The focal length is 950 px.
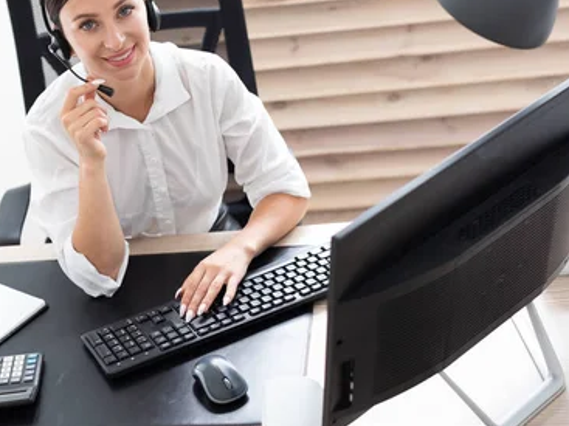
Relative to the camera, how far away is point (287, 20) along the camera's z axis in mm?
2414

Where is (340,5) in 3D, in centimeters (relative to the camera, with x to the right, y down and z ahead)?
(14, -52, 240)

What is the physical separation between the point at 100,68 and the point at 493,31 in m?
0.67

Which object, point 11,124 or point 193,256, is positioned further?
point 11,124

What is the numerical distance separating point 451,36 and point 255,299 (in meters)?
1.28

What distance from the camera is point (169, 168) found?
1695 millimetres

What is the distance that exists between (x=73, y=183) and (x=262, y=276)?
37 centimetres

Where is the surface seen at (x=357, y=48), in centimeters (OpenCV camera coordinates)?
(19, -42, 246)

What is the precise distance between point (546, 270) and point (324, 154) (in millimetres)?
1456

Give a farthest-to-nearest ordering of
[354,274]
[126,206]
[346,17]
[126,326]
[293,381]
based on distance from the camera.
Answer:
1. [346,17]
2. [126,206]
3. [126,326]
4. [293,381]
5. [354,274]

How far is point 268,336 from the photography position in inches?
52.4

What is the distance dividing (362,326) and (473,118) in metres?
1.69

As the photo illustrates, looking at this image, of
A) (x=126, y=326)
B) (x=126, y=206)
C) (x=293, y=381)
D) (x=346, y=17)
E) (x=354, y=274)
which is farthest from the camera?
(x=346, y=17)

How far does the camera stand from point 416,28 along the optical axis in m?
2.43

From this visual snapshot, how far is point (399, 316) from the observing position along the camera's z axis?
992 mm

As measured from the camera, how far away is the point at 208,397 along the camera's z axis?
1206 millimetres

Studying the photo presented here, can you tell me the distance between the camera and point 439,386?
1222 millimetres

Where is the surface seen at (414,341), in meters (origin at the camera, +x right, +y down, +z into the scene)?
(0.14, 0.14, 1.02)

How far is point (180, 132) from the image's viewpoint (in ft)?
5.52

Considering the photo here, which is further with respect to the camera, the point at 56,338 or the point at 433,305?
the point at 56,338

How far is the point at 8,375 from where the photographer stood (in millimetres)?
1267

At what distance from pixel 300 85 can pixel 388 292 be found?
5.22 feet

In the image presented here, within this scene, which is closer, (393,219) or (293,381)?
(393,219)
